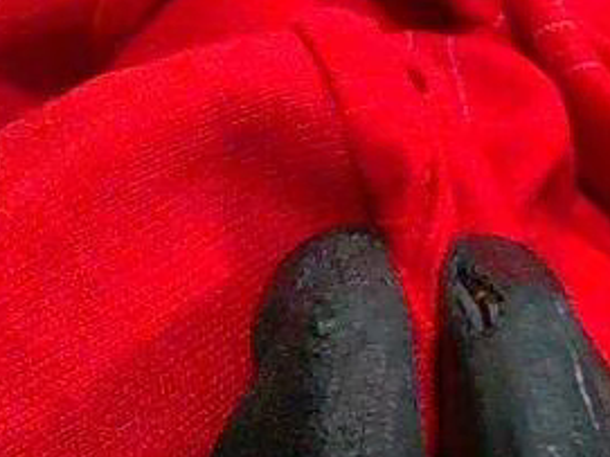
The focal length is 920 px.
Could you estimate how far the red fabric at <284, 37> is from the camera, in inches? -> 4.3
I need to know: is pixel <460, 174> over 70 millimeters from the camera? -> yes
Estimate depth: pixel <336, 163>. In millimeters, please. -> 98
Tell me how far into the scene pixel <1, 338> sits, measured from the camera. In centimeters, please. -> 9.0
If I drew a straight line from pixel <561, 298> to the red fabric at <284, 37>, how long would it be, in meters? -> 0.048
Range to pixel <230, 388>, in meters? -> 0.097
